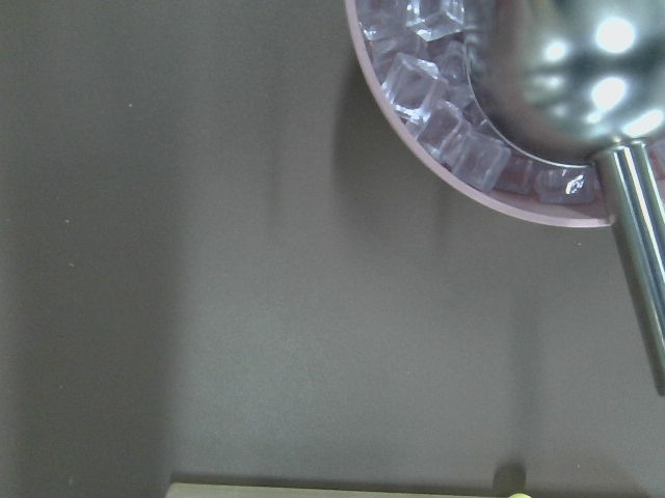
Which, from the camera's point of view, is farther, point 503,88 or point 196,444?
point 196,444

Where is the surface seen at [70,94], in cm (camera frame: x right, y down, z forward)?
(-14.6, -8.5, 26.5)

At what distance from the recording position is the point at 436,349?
30.2 centimetres

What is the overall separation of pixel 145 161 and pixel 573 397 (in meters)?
0.305

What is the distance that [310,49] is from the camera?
27.3cm

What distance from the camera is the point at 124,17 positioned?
0.262 m

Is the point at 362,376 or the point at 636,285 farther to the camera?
the point at 362,376

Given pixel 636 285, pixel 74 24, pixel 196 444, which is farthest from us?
pixel 196 444

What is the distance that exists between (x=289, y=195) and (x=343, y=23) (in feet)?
0.336

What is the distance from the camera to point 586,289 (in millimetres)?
306

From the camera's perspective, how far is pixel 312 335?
29.4 centimetres

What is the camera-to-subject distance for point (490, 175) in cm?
21.7

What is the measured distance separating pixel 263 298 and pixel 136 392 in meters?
0.095

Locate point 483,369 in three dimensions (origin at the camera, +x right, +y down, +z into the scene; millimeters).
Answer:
(96, 78, 306)

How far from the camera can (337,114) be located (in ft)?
0.914

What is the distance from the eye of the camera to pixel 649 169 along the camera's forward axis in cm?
18.4

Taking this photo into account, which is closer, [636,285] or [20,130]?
[636,285]

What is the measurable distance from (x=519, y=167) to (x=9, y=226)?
274 millimetres

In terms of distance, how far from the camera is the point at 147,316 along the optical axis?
0.933 feet

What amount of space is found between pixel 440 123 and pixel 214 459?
239 mm

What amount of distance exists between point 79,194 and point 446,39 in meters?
0.213

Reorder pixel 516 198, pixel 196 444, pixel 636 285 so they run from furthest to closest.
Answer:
pixel 196 444
pixel 516 198
pixel 636 285

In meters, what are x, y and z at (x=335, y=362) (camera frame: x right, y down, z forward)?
(0.001, 0.071, 0.297)
